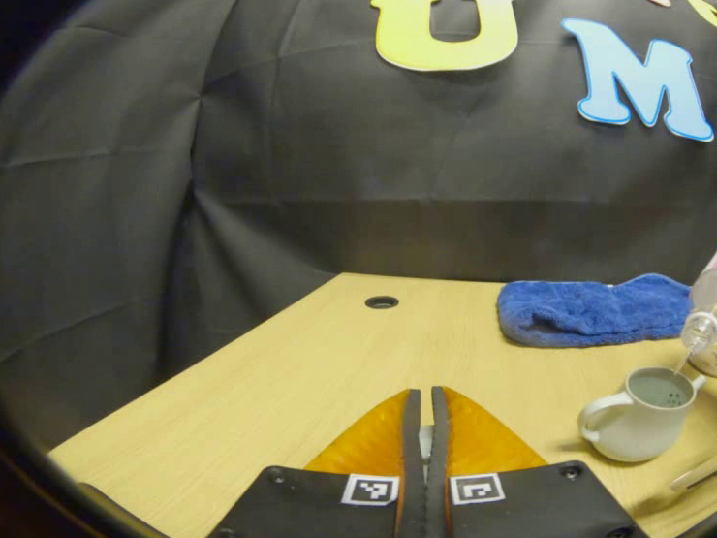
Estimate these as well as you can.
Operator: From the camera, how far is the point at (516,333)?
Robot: The point at (516,333) appears at a camera distance of 34.9 cm.
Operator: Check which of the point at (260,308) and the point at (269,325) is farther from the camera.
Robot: Looking at the point at (260,308) and the point at (269,325), the one further back is the point at (260,308).
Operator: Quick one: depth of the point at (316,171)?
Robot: The camera is separated from the point at (316,171) by 61.4 cm.
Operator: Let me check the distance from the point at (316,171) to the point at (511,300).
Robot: Taking depth into account, the point at (316,171) and the point at (511,300) are 47.0 cm apart.
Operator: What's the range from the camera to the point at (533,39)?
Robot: The range from the camera to the point at (533,39) is 40.2 cm.
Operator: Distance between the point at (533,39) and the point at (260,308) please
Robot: The direct distance between the point at (533,39) and the point at (260,308) works out to 96.8 cm.
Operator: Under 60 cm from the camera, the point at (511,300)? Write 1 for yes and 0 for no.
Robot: 1
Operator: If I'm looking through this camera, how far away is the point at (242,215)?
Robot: The camera sees the point at (242,215) at a depth of 69.2 cm.
